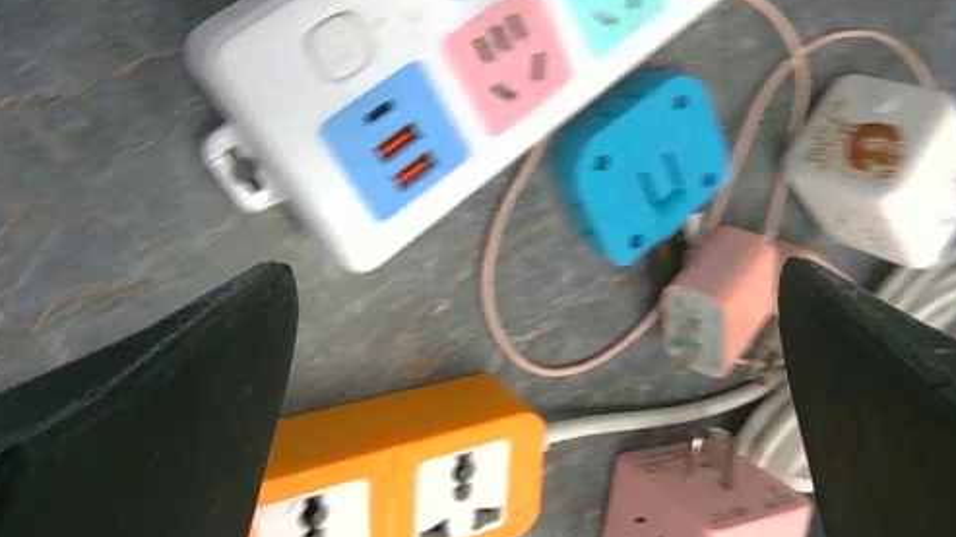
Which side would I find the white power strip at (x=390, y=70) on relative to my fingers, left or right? left
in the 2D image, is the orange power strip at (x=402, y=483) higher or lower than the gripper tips lower
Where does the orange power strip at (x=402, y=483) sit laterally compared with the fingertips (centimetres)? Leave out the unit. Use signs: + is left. 4.2
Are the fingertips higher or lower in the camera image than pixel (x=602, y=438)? higher
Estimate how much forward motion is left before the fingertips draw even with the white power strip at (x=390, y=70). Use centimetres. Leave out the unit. 8.5
